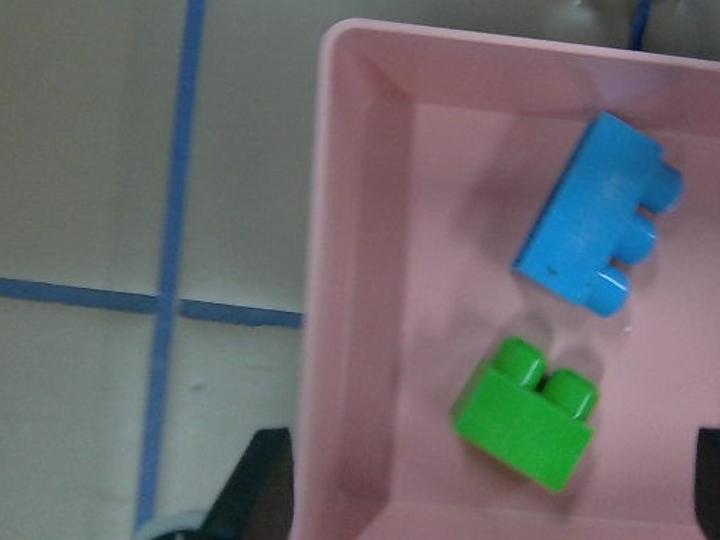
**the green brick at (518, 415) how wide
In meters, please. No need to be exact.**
0.07m

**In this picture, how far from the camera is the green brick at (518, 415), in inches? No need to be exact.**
14in

